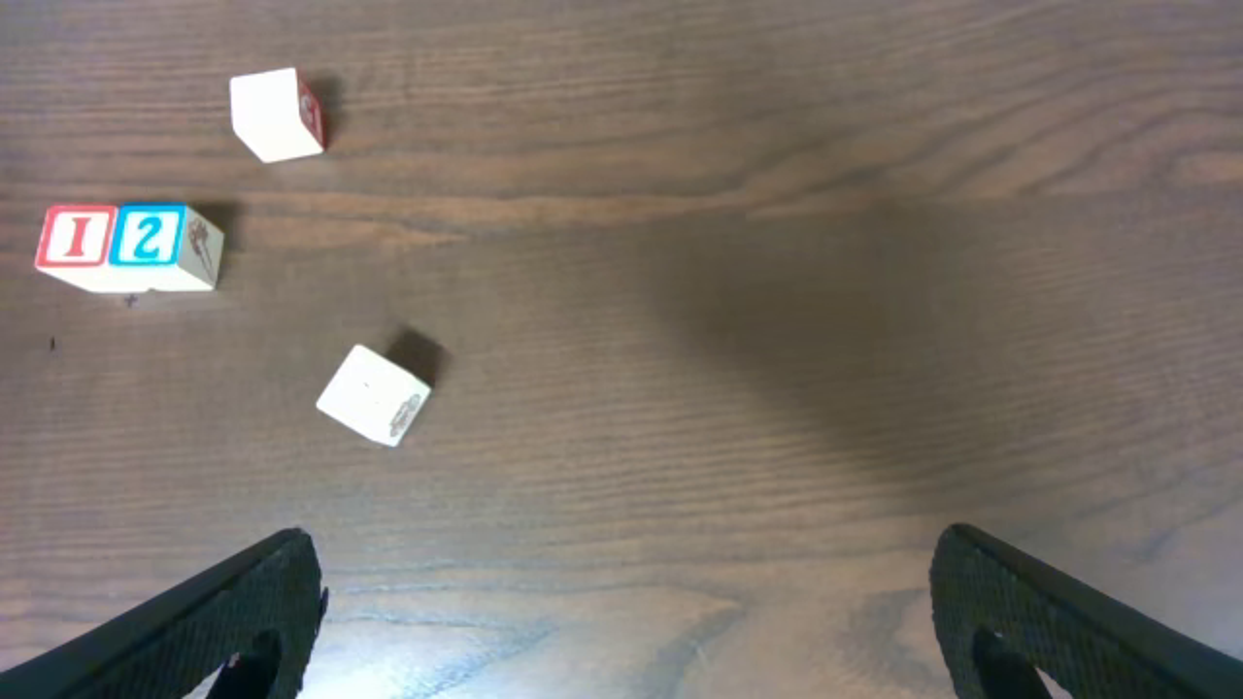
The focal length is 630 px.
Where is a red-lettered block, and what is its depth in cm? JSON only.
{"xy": [80, 224], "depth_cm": 27.2}
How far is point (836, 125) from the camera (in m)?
0.33
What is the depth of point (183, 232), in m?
0.27
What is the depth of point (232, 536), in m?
0.27
